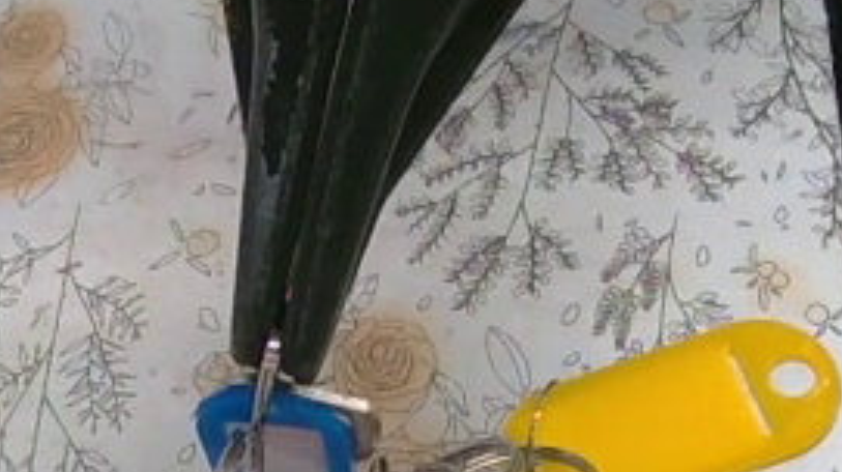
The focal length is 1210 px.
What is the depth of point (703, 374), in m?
0.17
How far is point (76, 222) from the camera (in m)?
0.34
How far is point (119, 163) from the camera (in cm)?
35.4
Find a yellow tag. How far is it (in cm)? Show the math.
Pixel: (734, 402)
Opposite edges: (580, 453), (836, 367)
Apparent size = √((836 - 580)² + (453 - 367)²) = 270 px
Physical size ≈ 3.7 cm
Depth = focal length · physical size / apparent size = 1210 · 3.7 / 270 = 16.6 cm
